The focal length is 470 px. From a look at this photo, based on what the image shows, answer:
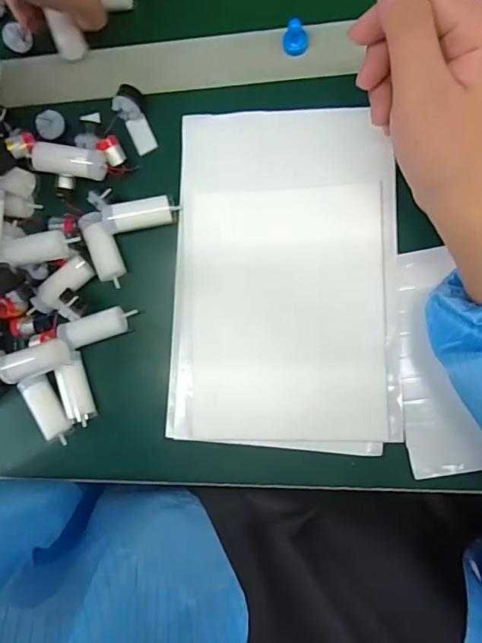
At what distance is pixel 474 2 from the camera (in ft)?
0.762

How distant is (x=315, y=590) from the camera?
25.2 cm

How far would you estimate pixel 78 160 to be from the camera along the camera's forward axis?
0.335 m

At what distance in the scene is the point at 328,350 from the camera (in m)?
0.337

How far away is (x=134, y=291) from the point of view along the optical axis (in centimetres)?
35.3

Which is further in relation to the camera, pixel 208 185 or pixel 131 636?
pixel 208 185

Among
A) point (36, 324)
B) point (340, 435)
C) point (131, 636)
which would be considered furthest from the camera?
point (36, 324)

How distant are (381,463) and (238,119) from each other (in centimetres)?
26.3

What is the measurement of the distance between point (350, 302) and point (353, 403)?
7.0cm

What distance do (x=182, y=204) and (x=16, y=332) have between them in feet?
0.515

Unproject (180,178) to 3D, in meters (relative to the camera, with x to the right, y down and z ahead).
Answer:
(-0.045, -0.106, 0.352)

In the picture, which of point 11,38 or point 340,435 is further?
point 11,38

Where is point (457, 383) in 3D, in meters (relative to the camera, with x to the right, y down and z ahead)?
(0.124, 0.036, 0.272)

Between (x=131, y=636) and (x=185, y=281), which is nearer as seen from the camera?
(x=131, y=636)

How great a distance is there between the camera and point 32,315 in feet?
1.169

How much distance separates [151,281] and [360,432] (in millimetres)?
184

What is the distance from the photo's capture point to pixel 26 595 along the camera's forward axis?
0.214 meters

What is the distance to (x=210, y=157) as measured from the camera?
34.7 cm

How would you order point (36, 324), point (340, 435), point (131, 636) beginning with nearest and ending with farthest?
point (131, 636)
point (340, 435)
point (36, 324)

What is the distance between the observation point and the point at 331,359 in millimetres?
335

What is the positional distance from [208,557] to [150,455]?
103mm

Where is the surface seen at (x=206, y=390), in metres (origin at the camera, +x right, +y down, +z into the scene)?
(-0.025, 0.050, 0.340)

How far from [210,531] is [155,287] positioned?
6.76 inches
